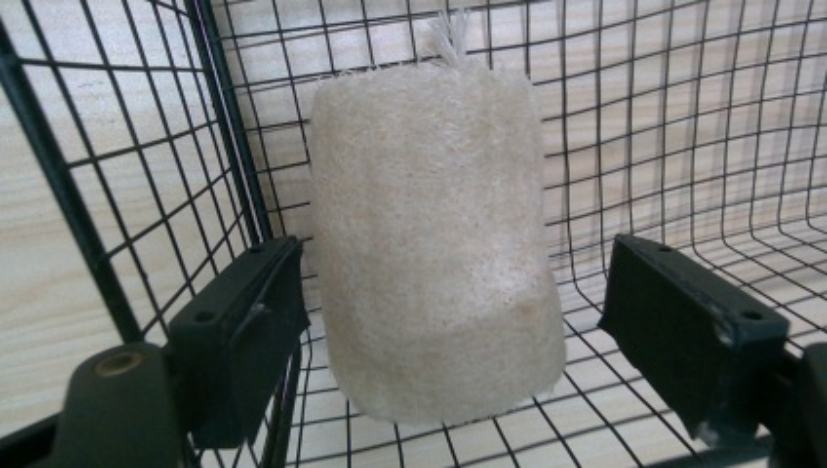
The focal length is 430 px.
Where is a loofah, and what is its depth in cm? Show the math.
Pixel: (439, 301)
Endpoints: (414, 66), (454, 421)
Apparent size = √((454 − 414)² + (421 − 66)²) = 357 px
Actual size ≈ 7.6 cm
Depth = focal length × actual size / apparent size = 430 × 7.6 / 357 = 9.2 cm
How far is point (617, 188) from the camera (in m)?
0.16
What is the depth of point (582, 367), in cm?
18.9
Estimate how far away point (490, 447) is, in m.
0.20
